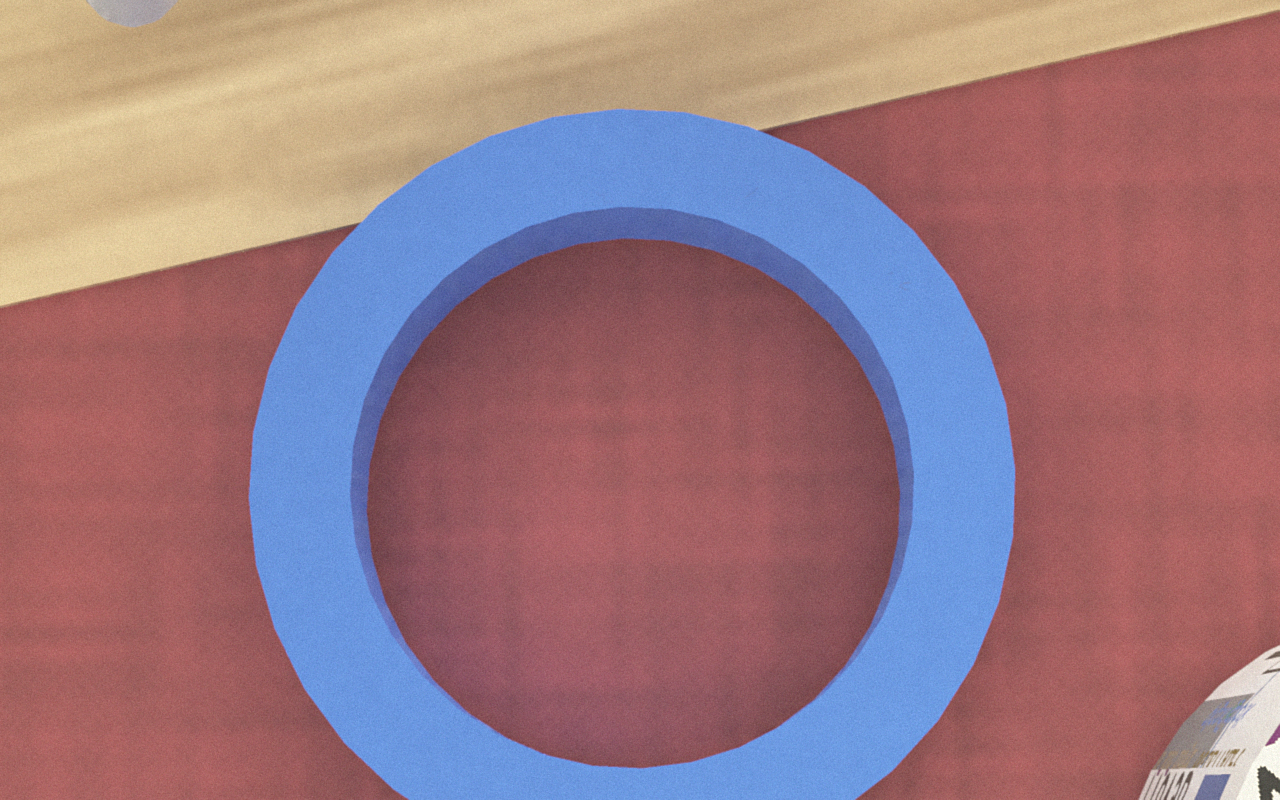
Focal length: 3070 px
Input: How far away does the point at column 581, row 260 sit from the point where this was shot? Round it.
Output: Around 17 inches
Input: Find the distance between the point at column 741, row 142 and the camera. Round it.
Output: Around 16 inches
Input: How far do you reckon the point at column 429, row 379 is from the point at column 291, row 276? Round it.
Output: Around 1 inch
Input: Depth estimate for the point at column 429, row 379, please. Round it.
Output: Around 17 inches
Input: So how far away from us is the point at column 291, row 276 in this picture? Round it.
Output: Around 17 inches
Input: Let me know the depth of the point at column 1236, row 718. Round it.
Output: Around 15 inches
Input: At what distance from the camera does the point at column 1160, row 605 appear? Round it.
Output: Around 17 inches
